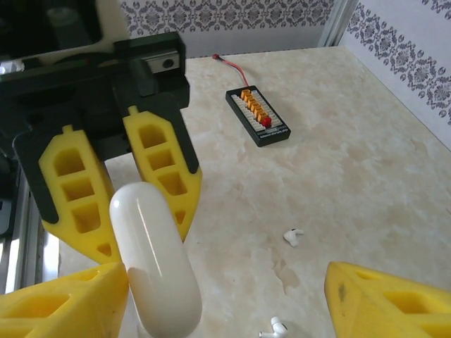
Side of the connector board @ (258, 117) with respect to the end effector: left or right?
right

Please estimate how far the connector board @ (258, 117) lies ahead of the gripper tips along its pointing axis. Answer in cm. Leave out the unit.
44.0

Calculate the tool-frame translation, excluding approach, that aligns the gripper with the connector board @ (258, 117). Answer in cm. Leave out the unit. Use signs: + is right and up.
(6.3, -6.2)

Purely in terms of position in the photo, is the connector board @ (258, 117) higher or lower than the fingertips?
higher

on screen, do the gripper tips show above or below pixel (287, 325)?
above

